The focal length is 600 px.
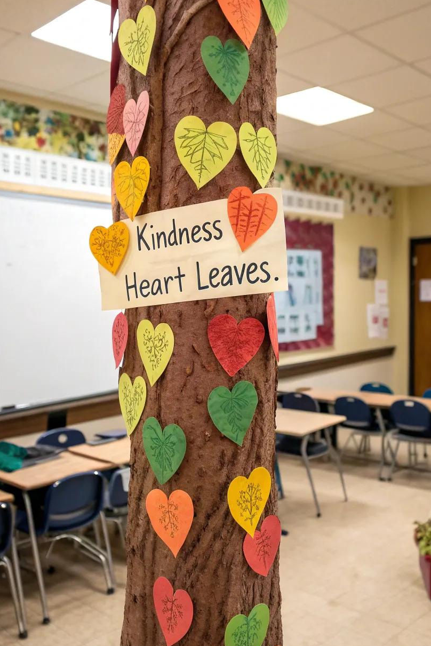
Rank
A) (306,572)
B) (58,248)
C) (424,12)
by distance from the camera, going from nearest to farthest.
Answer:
(424,12) → (306,572) → (58,248)

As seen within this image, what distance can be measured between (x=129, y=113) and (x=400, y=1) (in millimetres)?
2312

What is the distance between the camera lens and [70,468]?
10.8 feet

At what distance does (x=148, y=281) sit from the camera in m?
1.03

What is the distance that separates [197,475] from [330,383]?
5.85 meters

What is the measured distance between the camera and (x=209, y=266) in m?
0.96

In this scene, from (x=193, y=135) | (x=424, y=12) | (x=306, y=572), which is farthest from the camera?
(x=306, y=572)

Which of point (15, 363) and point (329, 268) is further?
point (329, 268)

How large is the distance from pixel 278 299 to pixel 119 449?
8.58 feet

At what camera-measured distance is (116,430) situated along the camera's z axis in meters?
4.17

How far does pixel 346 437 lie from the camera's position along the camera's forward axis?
6634 mm

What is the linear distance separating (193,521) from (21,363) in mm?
3346

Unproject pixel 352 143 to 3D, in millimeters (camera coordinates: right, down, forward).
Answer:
(1231, -1611, 5380)

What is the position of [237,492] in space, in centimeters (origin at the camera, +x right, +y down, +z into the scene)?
(4, 27, 98)

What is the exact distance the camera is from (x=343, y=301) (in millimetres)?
6856

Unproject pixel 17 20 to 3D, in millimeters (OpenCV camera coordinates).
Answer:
(-972, -1486, 2946)

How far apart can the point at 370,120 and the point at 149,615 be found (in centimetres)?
439

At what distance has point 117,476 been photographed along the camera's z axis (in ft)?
11.0

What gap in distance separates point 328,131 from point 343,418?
236 centimetres

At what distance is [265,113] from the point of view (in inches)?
40.5

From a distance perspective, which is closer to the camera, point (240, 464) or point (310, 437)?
point (240, 464)

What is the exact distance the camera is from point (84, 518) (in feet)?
10.6

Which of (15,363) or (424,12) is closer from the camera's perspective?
(424,12)
